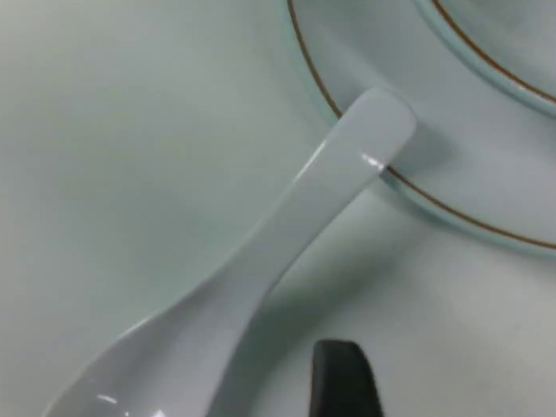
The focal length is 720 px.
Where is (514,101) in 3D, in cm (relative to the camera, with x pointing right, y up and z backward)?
(6.2, 2.8, -19.5)

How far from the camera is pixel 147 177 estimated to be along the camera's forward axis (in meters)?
0.215

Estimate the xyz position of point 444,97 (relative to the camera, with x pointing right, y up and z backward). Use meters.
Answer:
(0.044, 0.029, -0.194)

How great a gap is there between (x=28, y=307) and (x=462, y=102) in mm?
141

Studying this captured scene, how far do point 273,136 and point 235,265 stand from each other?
0.130 ft

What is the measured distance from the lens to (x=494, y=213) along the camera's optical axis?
194 mm

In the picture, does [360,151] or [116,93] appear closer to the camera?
[360,151]

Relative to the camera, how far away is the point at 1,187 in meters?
0.220

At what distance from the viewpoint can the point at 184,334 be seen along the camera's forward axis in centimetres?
20.9

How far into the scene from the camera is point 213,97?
213mm

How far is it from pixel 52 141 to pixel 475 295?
0.436 feet

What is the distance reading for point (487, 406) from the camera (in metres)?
0.204

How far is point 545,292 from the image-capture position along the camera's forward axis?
20.2 centimetres

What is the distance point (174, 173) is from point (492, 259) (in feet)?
0.307

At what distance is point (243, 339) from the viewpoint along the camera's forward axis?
0.210 m

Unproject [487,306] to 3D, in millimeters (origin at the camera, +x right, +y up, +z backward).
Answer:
(58, -27, -204)

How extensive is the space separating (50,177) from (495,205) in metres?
0.130

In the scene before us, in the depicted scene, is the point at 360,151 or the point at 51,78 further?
the point at 51,78

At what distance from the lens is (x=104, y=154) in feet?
0.711

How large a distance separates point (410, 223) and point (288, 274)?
0.038 m
